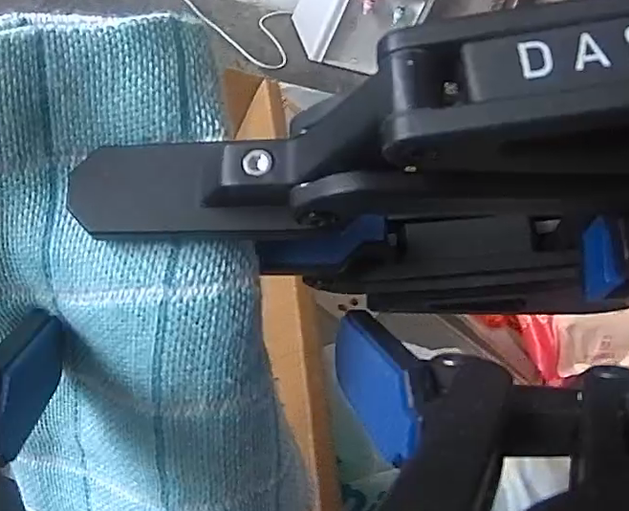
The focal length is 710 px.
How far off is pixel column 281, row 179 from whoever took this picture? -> I'd say 108 millimeters.
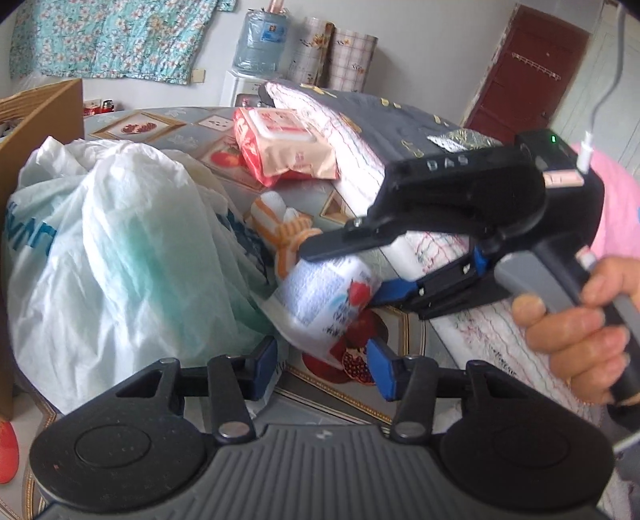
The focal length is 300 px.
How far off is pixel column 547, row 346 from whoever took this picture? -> I'd say 115 millimeters.
